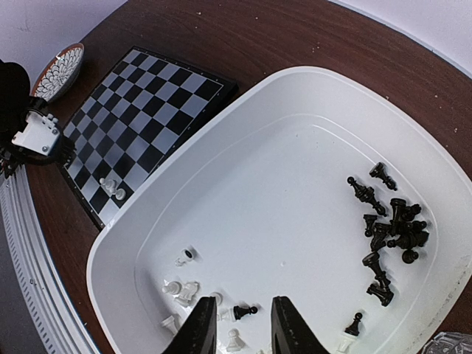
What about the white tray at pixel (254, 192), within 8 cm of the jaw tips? No.
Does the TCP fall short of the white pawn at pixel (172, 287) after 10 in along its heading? No.
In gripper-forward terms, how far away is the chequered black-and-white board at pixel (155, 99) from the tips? 31.5 cm or so.
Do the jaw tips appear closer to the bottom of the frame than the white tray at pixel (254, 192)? Yes.
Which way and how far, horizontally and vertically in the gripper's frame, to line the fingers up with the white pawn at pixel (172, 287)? The alignment correction needed for the white pawn at pixel (172, 287) in gripper coordinates is 8.0 cm left and 13.9 cm down.
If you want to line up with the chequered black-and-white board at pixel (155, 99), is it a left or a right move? Left.
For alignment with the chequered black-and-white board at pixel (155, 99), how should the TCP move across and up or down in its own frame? The gripper should go 13.4 cm left and 4.9 cm up.
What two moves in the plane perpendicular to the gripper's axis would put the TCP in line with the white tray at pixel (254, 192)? To line the gripper up with the white tray at pixel (254, 192) in its own frame, it should move 1.5 cm right and 4.6 cm down.
